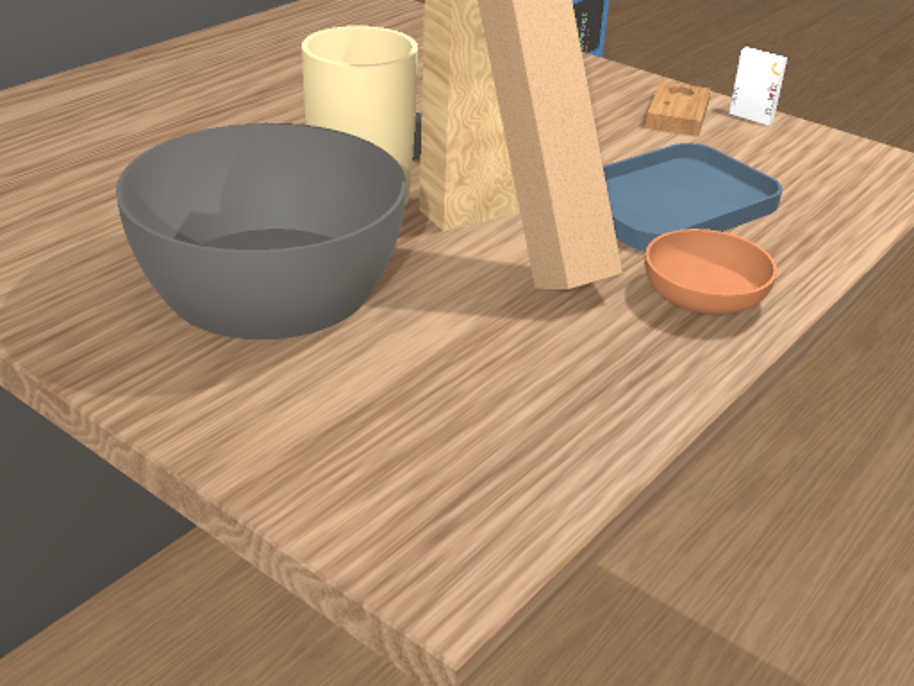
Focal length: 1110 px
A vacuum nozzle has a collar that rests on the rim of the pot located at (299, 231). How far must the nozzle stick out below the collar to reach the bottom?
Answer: 2.9 in
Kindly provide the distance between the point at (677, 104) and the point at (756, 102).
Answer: 2.9 in
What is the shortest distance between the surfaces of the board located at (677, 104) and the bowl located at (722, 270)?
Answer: 9.0 in
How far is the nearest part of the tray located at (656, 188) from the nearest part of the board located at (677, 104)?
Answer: 2.0 in
